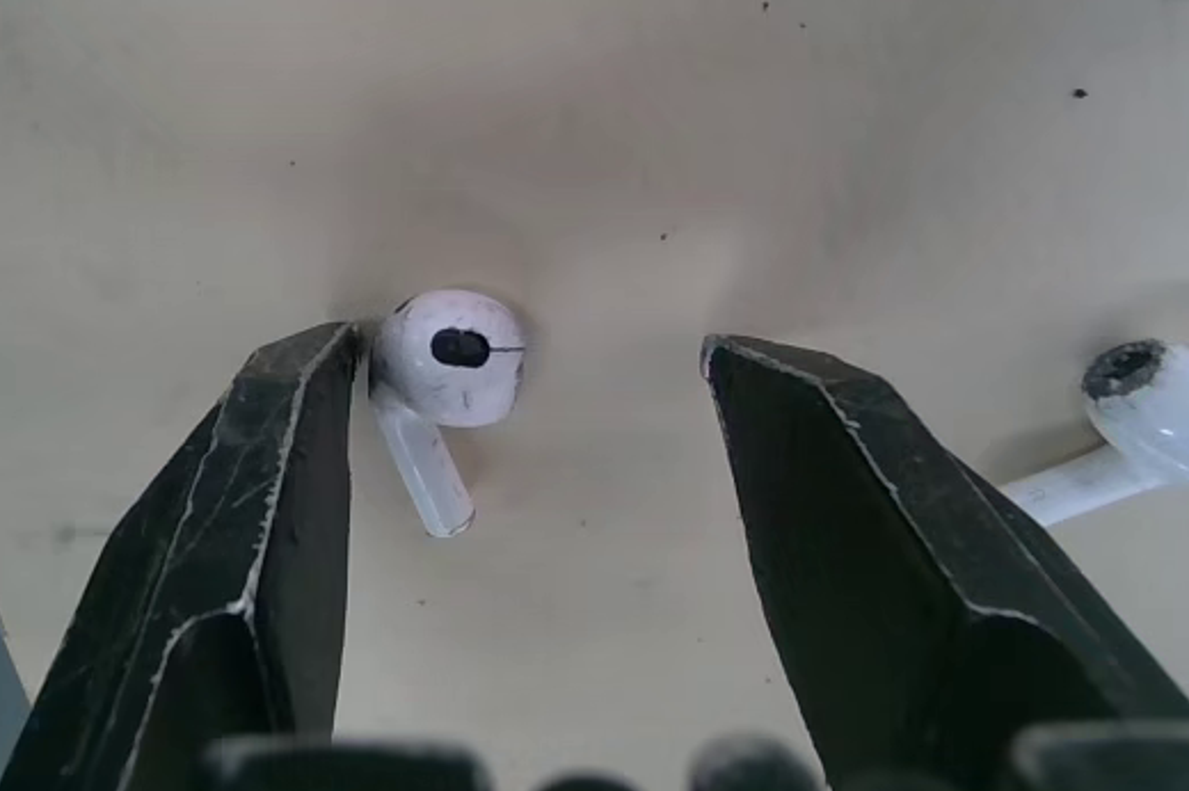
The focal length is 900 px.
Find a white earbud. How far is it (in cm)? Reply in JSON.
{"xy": [449, 348], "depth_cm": 10.1}
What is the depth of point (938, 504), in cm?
6.6
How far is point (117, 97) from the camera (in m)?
0.09
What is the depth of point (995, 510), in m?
0.07
